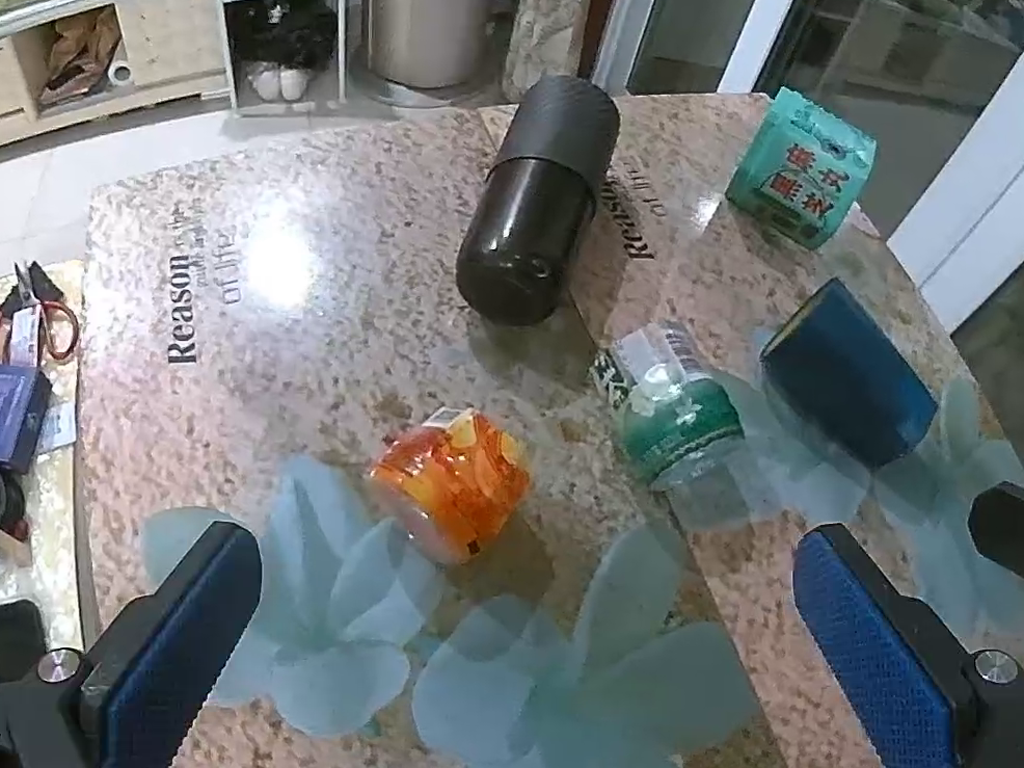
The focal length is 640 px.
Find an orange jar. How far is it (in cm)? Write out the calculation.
Location: (453, 478)
Edges: (405, 432), (504, 526)
Apparent size = √((504 - 405)² + (526 - 432)²) = 137 px
Physical size ≈ 6.4 cm
Depth = focal length · physical size / apparent size = 640 · 6.4 / 137 = 29.9 cm
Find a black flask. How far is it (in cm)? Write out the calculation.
Location: (541, 208)
Edges: (485, 179), (591, 221)
Apparent size = √((591 - 485)² + (221 - 179)²) = 114 px
Physical size ≈ 7.2 cm
Depth = focal length · physical size / apparent size = 640 · 7.2 / 114 = 40.4 cm
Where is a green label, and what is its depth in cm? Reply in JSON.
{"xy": [671, 416], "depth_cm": 32.0}
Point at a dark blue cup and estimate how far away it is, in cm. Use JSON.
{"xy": [850, 387], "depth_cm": 36.6}
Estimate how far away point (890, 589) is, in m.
0.09
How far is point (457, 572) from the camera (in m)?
0.32
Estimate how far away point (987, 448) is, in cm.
42.6
